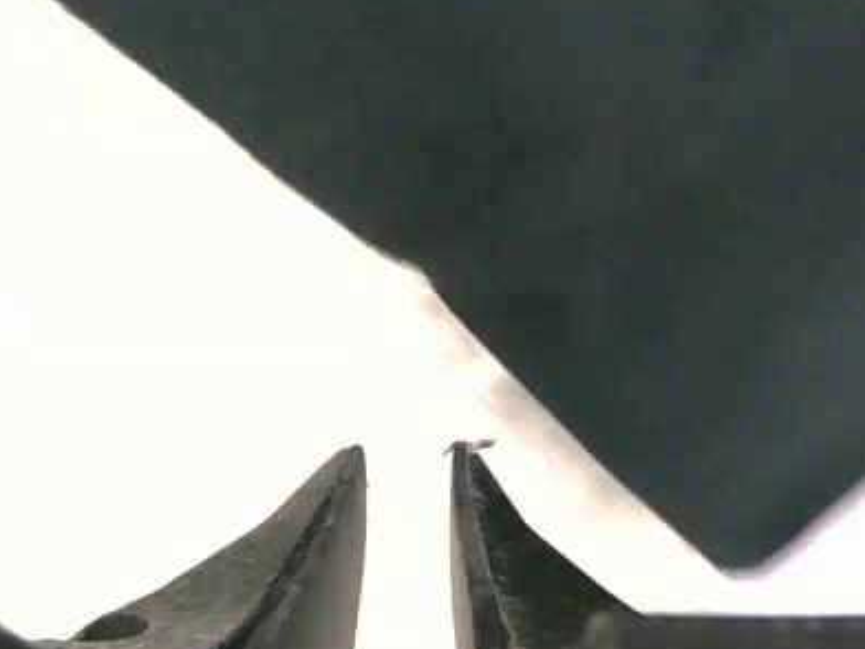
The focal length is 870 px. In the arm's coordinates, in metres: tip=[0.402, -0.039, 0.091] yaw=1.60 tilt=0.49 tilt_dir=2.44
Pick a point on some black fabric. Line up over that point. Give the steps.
Black fabric: at (740, 126)
Where the gripper would land: (315, 296)
Error right in the picture ~ 0.089 m
Error up in the picture ~ 0.040 m
Picture right, in the arm's axes = (cos(yaw), sin(yaw)) = (cos(1.60), sin(1.60)) = (-0.029, 1.000)
Picture up, in the arm's axes = (-sin(yaw), cos(yaw)) = (-1.000, -0.029)
Move = error right * picture right + error up * picture up = 0.089 * (-0.029, 1.000) + 0.040 * (-1.000, -0.029) = (-0.043, 0.088) m
Goal = tip + move = (0.402, -0.039) + (-0.043, 0.088) = (0.359, 0.049) m
Distance to move = sqrt((-0.043)**2 + 0.088**2) = 0.098 m
Lined up before moving (within 0.02 m)? 0.098 >= 0.02, so no
